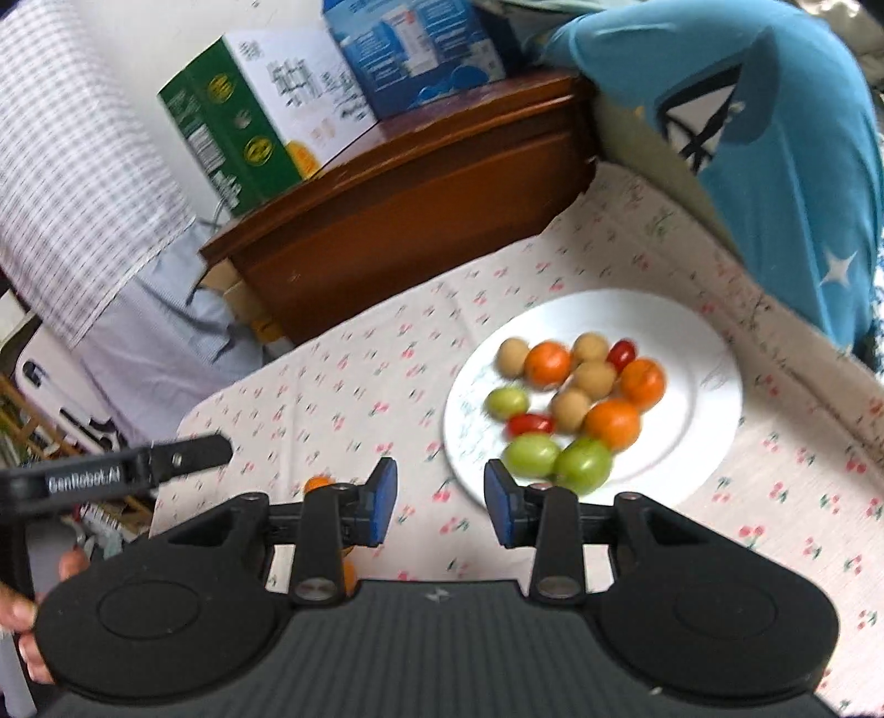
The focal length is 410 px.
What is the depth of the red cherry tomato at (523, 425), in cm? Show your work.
True span ≈ 3.0 cm
Edges: (506, 427), (554, 422)
Span in pixels = √((554 - 506)² + (427 - 422)²) = 48 px
Depth = focal length · true span / span in pixels = 410 · 3.0 / 48 = 25.6 cm
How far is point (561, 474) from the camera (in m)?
0.212
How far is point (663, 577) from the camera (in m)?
0.054
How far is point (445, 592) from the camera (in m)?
0.057
